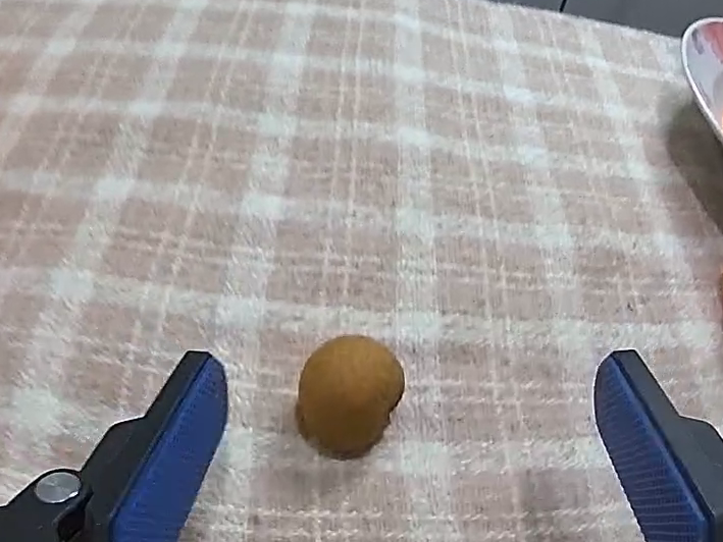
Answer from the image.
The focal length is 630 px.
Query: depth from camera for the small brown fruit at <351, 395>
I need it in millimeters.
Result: 135 millimeters
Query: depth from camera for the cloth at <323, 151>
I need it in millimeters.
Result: 211 millimeters
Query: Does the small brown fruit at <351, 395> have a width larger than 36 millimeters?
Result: nope
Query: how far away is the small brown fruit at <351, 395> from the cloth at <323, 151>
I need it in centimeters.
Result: 9.9 centimeters
